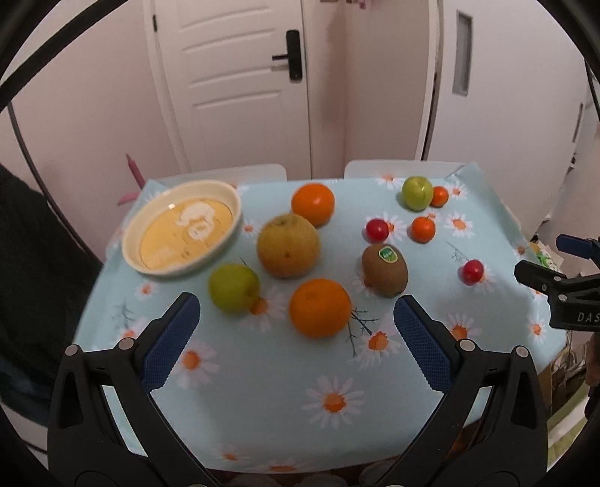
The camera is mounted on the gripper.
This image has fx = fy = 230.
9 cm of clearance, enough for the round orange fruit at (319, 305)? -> Yep.
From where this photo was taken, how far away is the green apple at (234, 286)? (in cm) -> 20.7
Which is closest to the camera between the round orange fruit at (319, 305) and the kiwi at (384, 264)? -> round orange fruit
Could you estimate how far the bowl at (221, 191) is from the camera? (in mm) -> 363
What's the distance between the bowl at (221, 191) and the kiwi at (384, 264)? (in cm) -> 27.3
